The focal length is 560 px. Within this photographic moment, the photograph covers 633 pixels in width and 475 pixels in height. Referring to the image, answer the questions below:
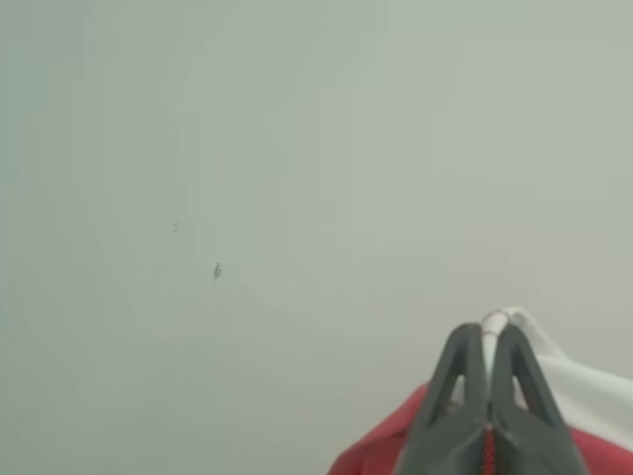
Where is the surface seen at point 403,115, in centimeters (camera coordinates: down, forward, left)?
(-7.3, 34.8, -5.3)

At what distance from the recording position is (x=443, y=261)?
13.48 inches

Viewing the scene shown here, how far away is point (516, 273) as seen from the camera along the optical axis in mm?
363

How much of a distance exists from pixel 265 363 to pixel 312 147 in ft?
0.414

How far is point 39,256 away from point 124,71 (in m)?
0.099

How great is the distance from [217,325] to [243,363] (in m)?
0.027

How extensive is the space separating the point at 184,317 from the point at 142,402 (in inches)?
2.15

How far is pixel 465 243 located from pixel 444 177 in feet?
0.142

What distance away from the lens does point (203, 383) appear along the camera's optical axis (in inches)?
13.25

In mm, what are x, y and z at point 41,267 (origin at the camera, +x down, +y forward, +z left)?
(17, 315, 132)

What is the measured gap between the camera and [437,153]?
0.352 m

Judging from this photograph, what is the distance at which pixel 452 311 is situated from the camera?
1.151 feet

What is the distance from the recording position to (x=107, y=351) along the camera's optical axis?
32.6cm

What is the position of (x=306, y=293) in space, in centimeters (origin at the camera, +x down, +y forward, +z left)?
(3.2, 33.6, 0.5)

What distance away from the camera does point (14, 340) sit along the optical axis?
31.9 centimetres

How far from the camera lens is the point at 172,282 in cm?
32.5

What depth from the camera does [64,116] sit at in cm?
30.5

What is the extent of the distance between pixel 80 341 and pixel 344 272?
142mm
